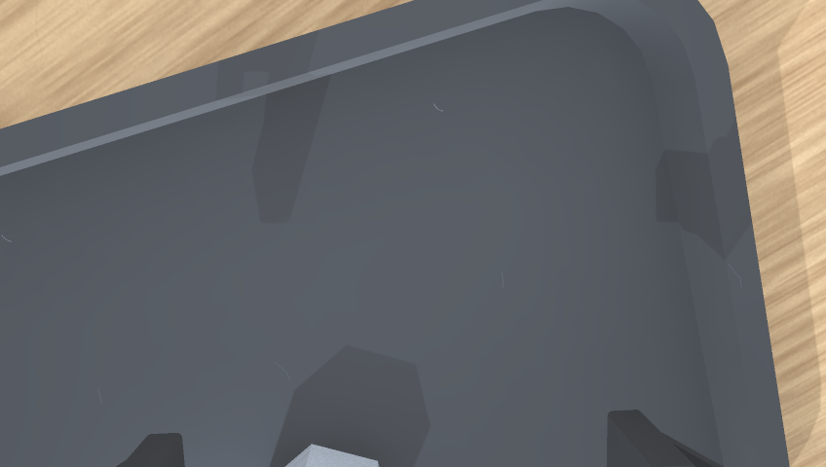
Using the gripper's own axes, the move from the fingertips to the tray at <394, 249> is 0 millimetres to the left, 40 millimetres up and 26 millimetres forward.
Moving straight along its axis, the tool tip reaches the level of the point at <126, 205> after 26 millimetres.
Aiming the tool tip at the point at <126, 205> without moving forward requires 65 millimetres to the left and 51 millimetres up.
